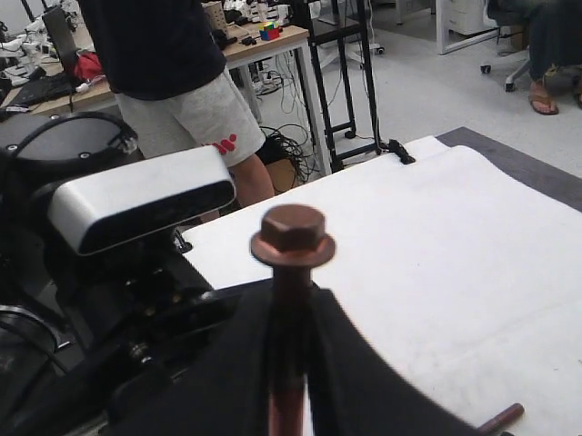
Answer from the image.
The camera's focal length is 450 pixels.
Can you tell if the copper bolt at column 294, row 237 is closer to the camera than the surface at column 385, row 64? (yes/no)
yes
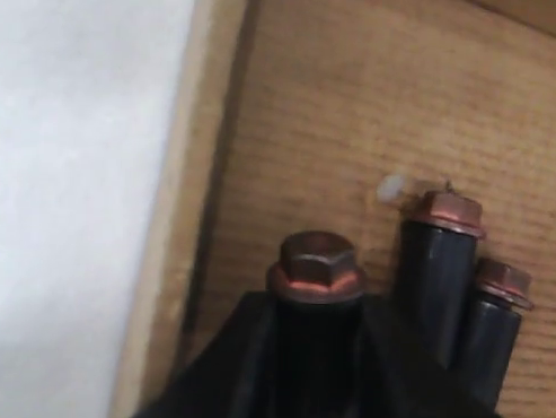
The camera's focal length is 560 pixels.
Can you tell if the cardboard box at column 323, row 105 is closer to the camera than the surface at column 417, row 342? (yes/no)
no
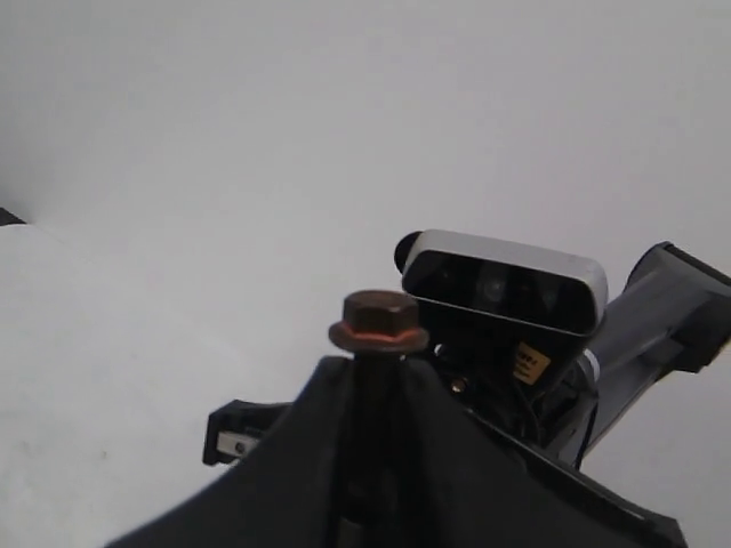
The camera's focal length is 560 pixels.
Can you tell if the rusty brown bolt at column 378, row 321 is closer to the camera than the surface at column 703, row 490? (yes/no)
yes
